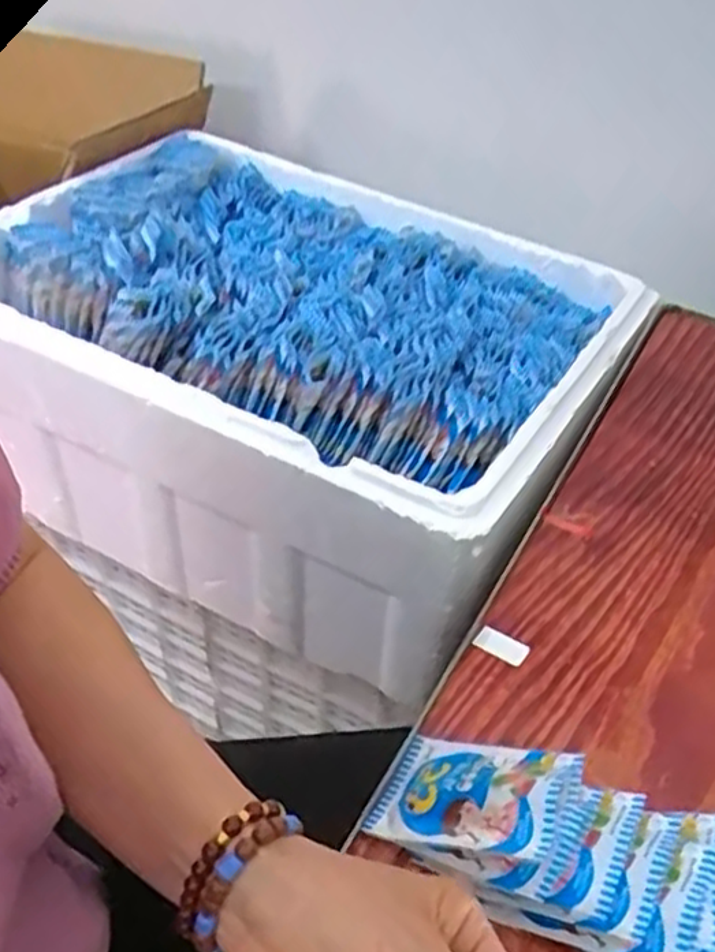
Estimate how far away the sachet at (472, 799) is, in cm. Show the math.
Opposite edges: (386, 777), (574, 799)
Actual span ≈ 9.6 cm
Span in the image = √((574 - 386)² + (799 - 777)²) = 189 px
Focal length ≈ 850 px
Distance from the camera = focal length · actual span / span in the image = 850 · 9.6 / 189 = 43.2 cm
